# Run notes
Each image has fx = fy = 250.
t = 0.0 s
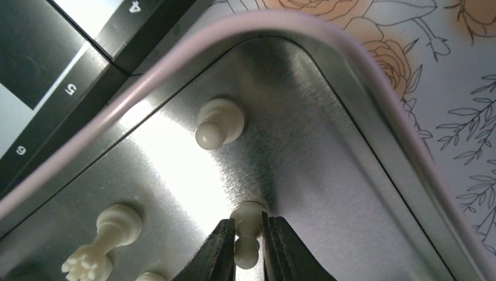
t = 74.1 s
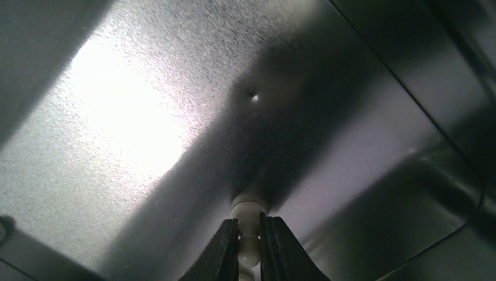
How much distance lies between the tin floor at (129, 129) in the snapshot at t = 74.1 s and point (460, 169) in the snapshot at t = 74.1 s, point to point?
12.8 cm.

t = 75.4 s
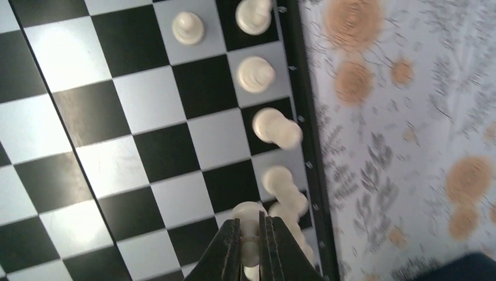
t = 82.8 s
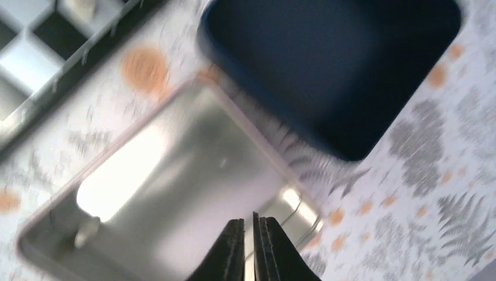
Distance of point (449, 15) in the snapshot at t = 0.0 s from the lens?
8.0 cm.

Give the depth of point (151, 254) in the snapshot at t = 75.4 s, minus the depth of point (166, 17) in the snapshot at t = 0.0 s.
9.0 cm.

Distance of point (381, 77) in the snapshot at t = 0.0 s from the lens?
8.7 cm.

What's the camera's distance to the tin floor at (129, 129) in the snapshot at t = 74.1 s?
9.4 cm.

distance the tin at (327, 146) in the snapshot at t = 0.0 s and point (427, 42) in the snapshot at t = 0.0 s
4.7 cm.

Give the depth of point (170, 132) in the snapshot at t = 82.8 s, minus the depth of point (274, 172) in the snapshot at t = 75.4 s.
7.8 cm.

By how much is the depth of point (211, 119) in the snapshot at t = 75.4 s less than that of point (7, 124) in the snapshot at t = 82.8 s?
4.3 cm.

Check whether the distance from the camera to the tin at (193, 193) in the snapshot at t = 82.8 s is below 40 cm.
Yep.

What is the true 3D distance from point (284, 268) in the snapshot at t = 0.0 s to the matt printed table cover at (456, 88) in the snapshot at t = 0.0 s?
8.6 cm.

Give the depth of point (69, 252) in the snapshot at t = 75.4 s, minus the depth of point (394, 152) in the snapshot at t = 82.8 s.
-15.9 cm.

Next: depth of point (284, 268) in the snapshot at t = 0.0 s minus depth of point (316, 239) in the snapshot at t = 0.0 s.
-4.4 cm.

